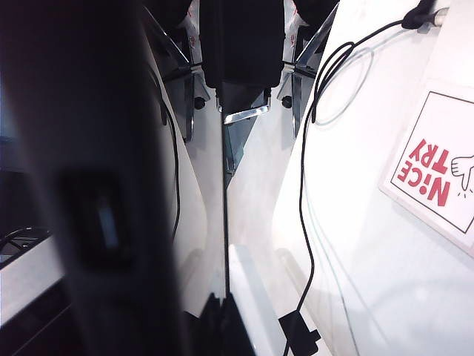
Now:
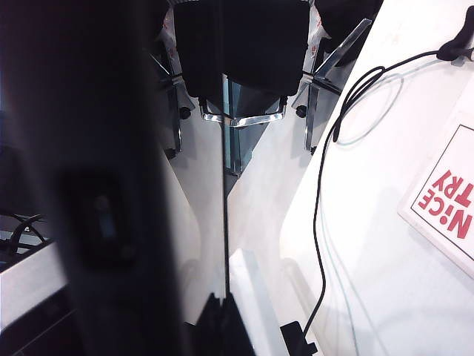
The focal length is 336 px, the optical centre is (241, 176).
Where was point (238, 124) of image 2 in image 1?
[226, 121]
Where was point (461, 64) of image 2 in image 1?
[426, 31]
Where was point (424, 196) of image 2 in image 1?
[402, 169]
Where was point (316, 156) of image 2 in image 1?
[298, 139]
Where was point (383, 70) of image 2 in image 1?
[352, 45]
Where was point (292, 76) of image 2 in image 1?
[272, 67]
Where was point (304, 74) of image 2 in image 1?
[286, 64]
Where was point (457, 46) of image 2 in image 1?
[421, 12]
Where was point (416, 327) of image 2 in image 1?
[408, 302]
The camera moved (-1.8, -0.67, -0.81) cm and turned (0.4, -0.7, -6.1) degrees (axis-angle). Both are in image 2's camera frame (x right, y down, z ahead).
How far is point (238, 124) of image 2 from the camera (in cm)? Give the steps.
Match in image 1: (226, 121)
Lens distortion: small
Corrected for the turn = (226, 121) rotated by (-0.4, 0.7, 6.1) degrees = (236, 122)
Parallax in x = 236 - 238 = -2 px, too small to triangulate
Depth by eye: about 169.3 cm
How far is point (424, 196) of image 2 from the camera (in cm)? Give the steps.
Match in image 1: (402, 169)
Lens distortion: small
Corrected for the turn = (402, 169) rotated by (-0.4, 0.7, 6.1) degrees = (407, 189)
Parallax in x = 407 - 424 = -17 px
Pixels from centre = 407 - 241 = 166 px
Depth = (focal length * move right - pixels from centre * move ahead) / parallax = (336 * (-1.8) - 166 * (-0.81)) / (-17) = (-604.8 - (-134.46)) / (-17) = -470.34 / (-17) = 27.7 cm
